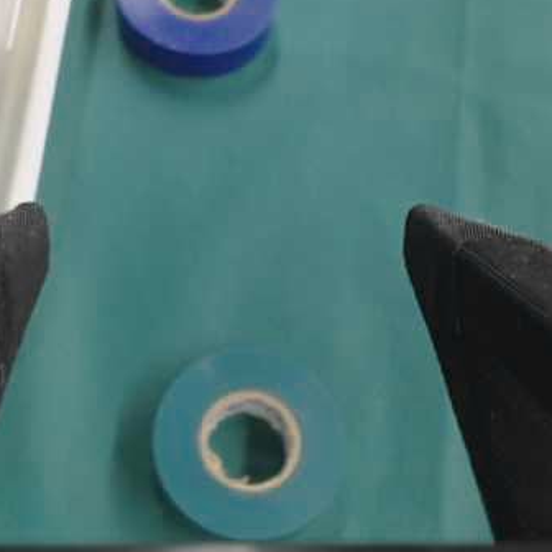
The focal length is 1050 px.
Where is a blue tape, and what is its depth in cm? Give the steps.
Location: (201, 43)
Endpoints: (117, 1), (275, 1)
Span in the image = 275 − 117 = 158 px
Actual span ≈ 7.3 cm
Depth = focal length × actual span ÷ span in the image = 1050 × 7.3 ÷ 158 = 48.5 cm
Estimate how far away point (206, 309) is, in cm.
42.7
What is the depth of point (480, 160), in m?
0.477
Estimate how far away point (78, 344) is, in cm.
41.3
